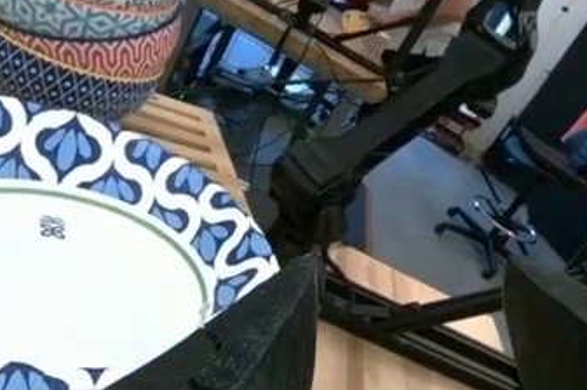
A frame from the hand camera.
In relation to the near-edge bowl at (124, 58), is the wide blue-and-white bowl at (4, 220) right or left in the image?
Left.

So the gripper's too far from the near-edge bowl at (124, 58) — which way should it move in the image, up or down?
Up.

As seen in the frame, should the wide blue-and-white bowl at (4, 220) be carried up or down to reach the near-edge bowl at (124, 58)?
Up.

